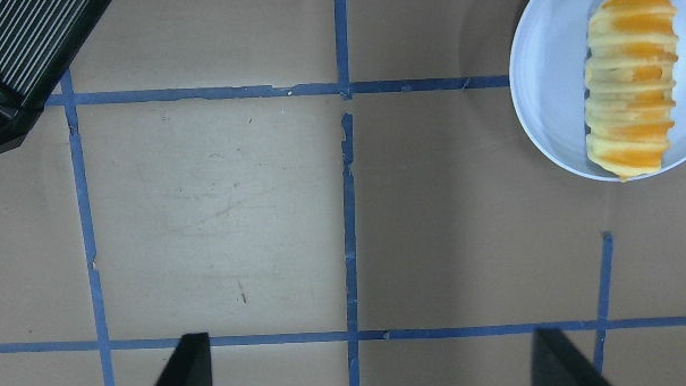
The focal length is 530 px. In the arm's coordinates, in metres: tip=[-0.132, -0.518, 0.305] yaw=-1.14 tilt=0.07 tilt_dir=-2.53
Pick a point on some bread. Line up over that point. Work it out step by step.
Bread: pixel (633, 80)
Going straight down, the gripper lands at: (338, 156)
Gap right in the image ≈ 0.228 m
Gap up in the image ≈ 0.065 m
Image right, in the arm's axes = (cos(yaw), sin(yaw)) = (cos(-1.14), sin(-1.14)) = (0.418, -0.909)
Image up, in the arm's axes = (-sin(yaw), cos(yaw)) = (0.909, 0.418)
Move = gap right × image right + gap up × image up = 0.228 × (0.418, -0.909) + 0.065 × (0.909, 0.418) = (0.154, -0.180) m
New position = tip + move = (-0.132, -0.518) + (0.154, -0.180) = (0.022, -0.698) m
Distance to move = √(0.154² + (-0.180)²) = 0.237 m
Lined up before moving (within 0.02 m)? 0.237 ≥ 0.02, so no
